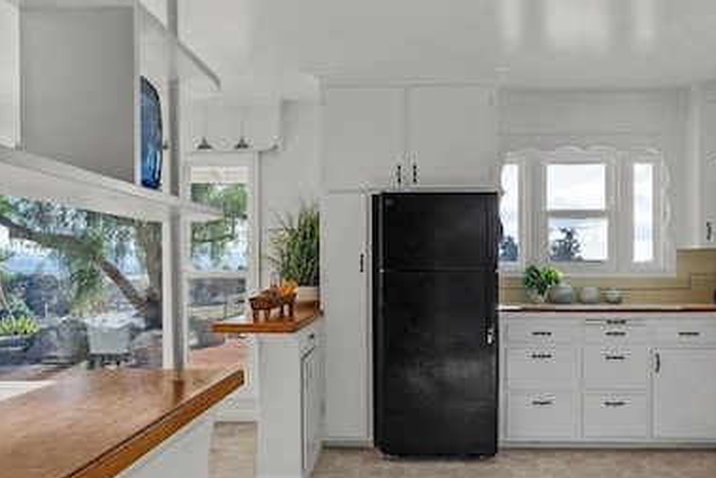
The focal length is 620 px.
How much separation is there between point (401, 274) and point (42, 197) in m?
2.86

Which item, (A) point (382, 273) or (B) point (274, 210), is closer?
(A) point (382, 273)

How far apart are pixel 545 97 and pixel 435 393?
237 cm

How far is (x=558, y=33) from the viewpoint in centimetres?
342

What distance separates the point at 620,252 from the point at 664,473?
165 cm

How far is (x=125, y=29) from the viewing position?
3.75 ft

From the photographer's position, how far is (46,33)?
114 centimetres

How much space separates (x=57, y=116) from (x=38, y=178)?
1.04 ft

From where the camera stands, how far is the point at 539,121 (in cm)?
463

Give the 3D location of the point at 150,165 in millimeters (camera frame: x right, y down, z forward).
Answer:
(-408, -143, 1256)

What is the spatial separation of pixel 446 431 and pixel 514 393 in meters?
0.58

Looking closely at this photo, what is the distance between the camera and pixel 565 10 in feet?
10.1

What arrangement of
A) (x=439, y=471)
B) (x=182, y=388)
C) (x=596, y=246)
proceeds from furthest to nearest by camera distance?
(x=596, y=246), (x=439, y=471), (x=182, y=388)

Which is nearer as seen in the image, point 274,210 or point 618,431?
point 618,431

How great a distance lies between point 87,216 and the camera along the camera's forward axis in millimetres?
5044

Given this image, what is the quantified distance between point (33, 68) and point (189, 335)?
398cm

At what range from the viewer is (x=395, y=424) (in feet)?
12.5

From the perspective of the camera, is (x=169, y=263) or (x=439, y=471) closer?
(x=169, y=263)

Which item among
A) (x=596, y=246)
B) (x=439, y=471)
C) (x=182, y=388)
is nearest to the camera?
(x=182, y=388)

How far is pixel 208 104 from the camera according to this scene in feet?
15.9

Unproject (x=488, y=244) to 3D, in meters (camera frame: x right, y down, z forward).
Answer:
(0.81, 0.04, 3.80)

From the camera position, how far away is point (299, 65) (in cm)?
401

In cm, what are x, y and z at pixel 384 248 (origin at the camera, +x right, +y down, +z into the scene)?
(17, 6, 385)
